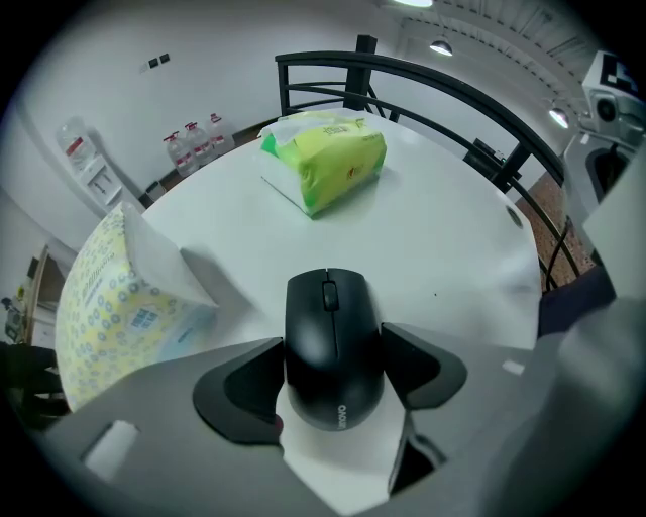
Q: Is the black computer mouse located at [328, 313] or the spot at [399, 267] the nearer one?
A: the black computer mouse located at [328, 313]
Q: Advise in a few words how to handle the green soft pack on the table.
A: Grip it gently, without squashing it.
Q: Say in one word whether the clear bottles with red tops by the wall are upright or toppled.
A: Upright
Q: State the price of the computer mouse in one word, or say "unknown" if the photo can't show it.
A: Unknown
Q: Depth reading at the spot at [205, 224] (inches)? Round it. Don't use digits.
A: six inches
Q: Of the spot at [422, 224] and the spot at [283, 291], which has the smaller depth?
A: the spot at [283, 291]
